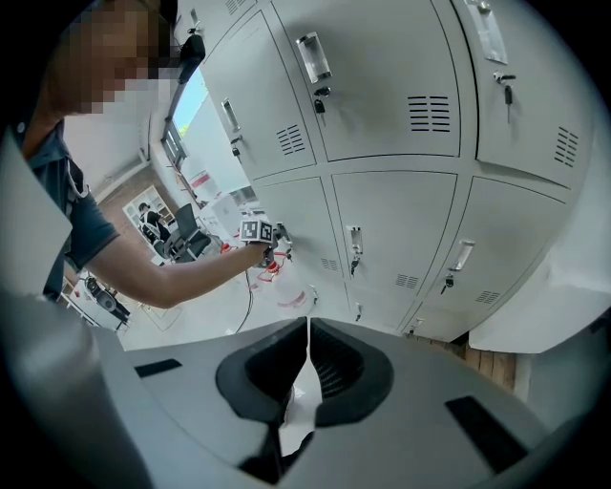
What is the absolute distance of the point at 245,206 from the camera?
191.1 centimetres

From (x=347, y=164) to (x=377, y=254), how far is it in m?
0.271

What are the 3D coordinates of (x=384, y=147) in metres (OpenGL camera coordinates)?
(0.145, 0.186, -0.218)

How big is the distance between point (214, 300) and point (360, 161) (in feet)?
6.210

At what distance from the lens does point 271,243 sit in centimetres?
44.5

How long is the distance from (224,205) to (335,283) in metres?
1.396

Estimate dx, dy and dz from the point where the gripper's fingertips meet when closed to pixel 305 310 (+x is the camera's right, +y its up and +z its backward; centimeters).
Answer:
(-0.3, -40.2, -87.4)

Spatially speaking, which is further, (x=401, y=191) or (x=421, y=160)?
(x=401, y=191)

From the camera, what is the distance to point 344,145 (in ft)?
0.836

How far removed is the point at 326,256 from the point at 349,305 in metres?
0.385

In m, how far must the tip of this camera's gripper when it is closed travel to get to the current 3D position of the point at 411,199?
0.310

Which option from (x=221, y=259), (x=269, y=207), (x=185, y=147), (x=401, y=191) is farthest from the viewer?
(x=185, y=147)

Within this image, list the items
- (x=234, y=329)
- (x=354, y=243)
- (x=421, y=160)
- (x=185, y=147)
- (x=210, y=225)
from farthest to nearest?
(x=185, y=147) → (x=210, y=225) → (x=234, y=329) → (x=354, y=243) → (x=421, y=160)

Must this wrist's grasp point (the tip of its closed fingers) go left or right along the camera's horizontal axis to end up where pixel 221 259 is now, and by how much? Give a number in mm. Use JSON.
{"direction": "left", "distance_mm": 207}

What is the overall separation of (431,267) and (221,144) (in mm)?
2248

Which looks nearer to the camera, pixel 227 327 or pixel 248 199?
pixel 227 327

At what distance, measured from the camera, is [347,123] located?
0.720 ft

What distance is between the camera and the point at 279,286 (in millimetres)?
858

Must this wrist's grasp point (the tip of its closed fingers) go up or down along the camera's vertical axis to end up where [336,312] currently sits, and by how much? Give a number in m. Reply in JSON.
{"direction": "down", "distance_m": 0.393}

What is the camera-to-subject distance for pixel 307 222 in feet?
1.564

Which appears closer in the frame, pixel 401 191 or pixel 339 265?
pixel 401 191

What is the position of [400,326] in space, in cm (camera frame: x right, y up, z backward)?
(50.8, -42.6, -64.0)

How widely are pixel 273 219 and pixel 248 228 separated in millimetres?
192

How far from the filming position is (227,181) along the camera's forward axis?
6.282 feet

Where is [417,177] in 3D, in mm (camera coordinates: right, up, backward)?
(212, 134, -218)

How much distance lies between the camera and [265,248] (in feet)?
1.451

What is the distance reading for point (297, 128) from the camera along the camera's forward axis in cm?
27.2
